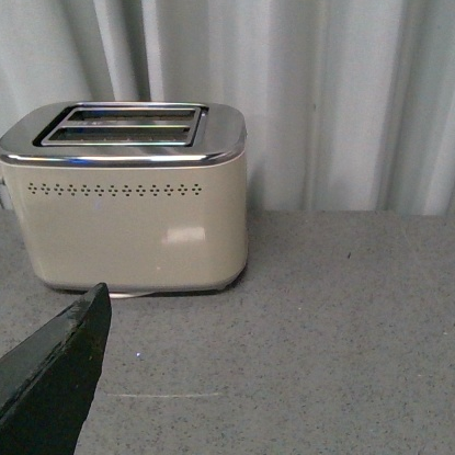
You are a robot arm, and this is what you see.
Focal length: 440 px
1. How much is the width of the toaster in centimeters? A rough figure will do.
24
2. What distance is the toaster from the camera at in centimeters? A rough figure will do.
42
